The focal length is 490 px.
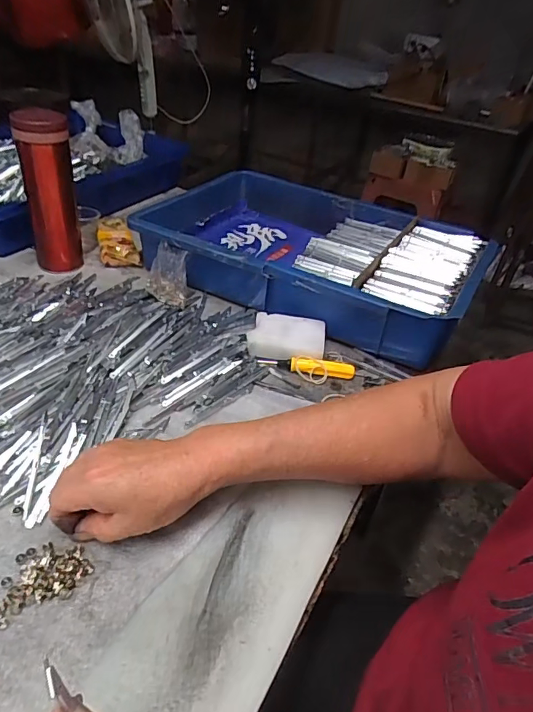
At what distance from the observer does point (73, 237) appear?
2.136 ft

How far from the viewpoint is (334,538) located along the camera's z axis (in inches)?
14.20

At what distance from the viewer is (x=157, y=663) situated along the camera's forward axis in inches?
11.13

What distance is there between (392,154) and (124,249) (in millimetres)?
1119

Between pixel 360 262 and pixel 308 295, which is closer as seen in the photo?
pixel 308 295

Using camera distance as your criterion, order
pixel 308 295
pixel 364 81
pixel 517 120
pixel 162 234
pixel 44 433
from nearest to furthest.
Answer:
pixel 44 433, pixel 308 295, pixel 162 234, pixel 517 120, pixel 364 81

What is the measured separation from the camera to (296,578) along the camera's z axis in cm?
33.1

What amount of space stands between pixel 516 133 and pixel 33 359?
1668 mm

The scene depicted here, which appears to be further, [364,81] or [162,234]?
[364,81]

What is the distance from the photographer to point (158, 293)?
0.600m

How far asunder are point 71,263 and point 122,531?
0.436 m

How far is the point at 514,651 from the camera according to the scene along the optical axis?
22.5cm

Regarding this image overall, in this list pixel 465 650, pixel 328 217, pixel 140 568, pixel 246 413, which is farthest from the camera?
pixel 328 217

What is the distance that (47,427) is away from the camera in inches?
15.89

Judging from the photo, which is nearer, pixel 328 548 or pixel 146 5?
pixel 328 548

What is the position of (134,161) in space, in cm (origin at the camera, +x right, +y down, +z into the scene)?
(-21.5, -31.7, 80.4)

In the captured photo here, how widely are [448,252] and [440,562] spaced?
0.735m

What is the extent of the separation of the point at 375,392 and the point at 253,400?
0.501 feet

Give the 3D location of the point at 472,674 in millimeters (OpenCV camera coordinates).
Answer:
(102, 157, 236)

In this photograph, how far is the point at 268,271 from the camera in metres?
0.554

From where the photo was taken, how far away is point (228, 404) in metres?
0.475

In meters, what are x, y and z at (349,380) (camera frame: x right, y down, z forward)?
(0.089, 0.026, 0.520)

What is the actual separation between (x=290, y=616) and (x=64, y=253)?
0.533 m
